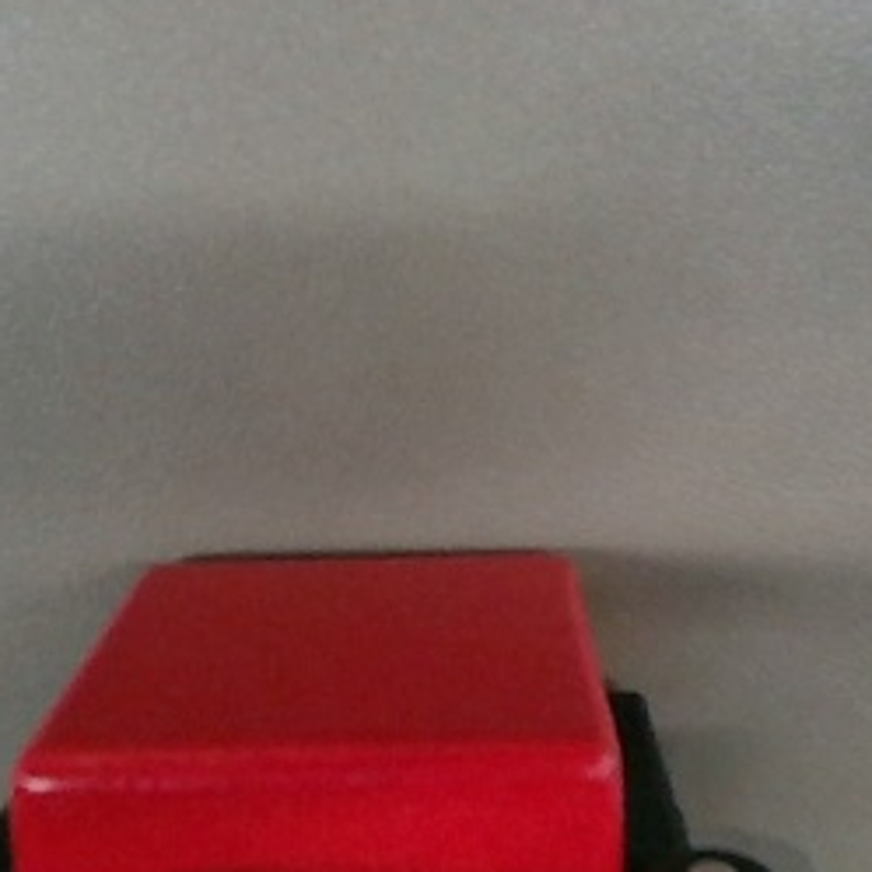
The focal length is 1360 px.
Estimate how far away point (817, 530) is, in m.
0.15
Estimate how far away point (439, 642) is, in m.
0.13
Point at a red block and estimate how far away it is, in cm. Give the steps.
Location: (320, 786)
Opposite edges: (12, 814), (621, 814)
Apparent span = 621 - 12 = 609 px
True span ~ 5.0 cm
Depth = focal length * true span / apparent span = 1360 * 5.0 / 609 = 11.2 cm
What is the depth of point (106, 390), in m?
0.15
